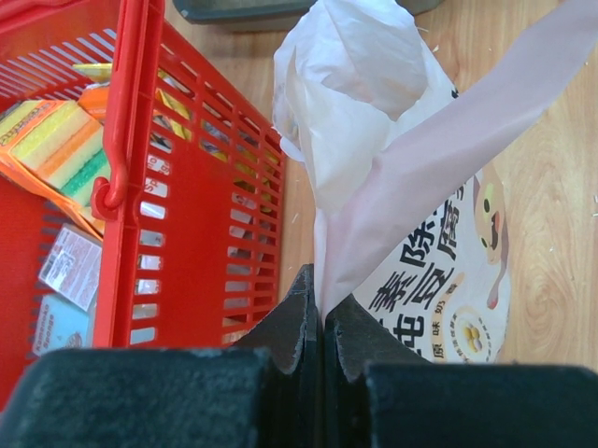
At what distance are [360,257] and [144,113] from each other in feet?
0.625

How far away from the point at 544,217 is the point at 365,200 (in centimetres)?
29.4

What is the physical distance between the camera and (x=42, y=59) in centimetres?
35.4

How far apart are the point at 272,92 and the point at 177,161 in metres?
0.235

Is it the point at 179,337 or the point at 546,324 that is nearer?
the point at 179,337

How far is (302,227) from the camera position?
0.443 m

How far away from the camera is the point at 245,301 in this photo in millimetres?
377

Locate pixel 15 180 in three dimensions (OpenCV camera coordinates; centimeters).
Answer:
(-28.3, -4.3, 42.0)

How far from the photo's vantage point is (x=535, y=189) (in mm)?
336

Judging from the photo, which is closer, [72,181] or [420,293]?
[420,293]

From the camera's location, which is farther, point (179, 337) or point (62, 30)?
point (62, 30)

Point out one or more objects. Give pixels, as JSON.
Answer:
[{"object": "bag", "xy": [445, 271]}]

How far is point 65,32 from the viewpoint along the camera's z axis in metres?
0.311

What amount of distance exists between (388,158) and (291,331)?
0.171 ft

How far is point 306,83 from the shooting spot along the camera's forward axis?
13.4 centimetres

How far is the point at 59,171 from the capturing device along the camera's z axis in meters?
0.361

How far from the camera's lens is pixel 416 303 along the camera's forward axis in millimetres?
185

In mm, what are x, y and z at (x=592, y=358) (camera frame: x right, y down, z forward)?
(232, 107, 301)
